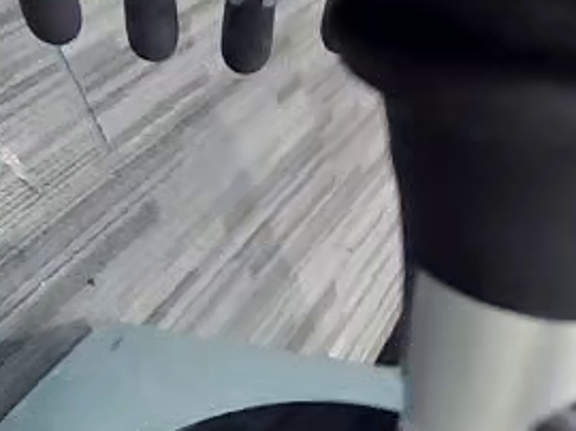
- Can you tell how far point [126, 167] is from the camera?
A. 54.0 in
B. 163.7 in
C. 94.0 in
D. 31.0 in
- D
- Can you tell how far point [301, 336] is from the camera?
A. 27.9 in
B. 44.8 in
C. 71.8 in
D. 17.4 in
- B
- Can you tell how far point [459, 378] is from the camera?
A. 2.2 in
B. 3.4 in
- B
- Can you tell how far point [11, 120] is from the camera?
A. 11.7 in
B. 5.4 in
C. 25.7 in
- C
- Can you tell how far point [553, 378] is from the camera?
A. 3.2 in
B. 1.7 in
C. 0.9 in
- A
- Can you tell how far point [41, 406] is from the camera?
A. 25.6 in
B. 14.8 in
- A
